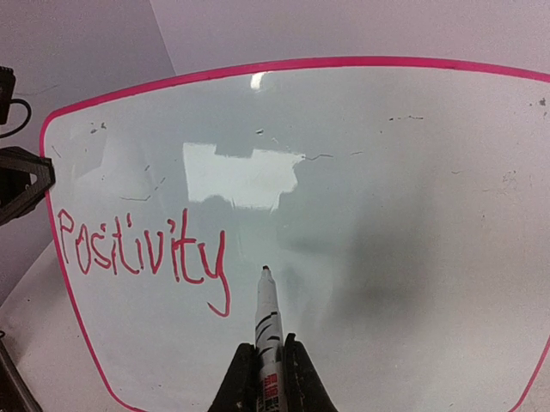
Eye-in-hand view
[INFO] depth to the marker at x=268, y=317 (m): 0.10
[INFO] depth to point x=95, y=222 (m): 0.20
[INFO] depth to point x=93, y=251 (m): 0.20
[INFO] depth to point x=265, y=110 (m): 0.16
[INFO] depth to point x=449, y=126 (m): 0.14
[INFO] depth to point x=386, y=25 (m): 0.43
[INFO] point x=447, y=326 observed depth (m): 0.17
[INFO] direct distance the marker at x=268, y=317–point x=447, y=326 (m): 0.14
